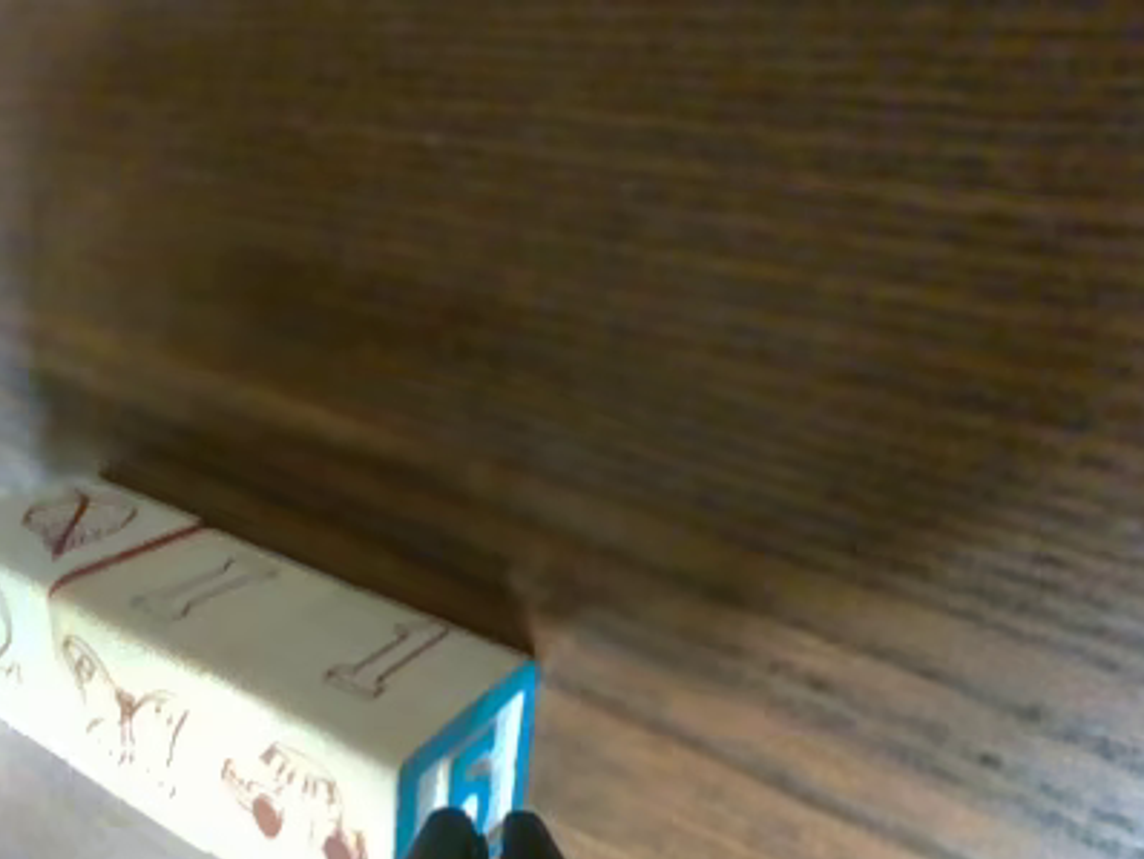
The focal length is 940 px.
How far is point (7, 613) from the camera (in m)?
0.14
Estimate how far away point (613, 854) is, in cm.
12.5
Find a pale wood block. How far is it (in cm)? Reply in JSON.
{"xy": [274, 705], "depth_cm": 10.8}
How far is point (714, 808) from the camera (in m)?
0.12
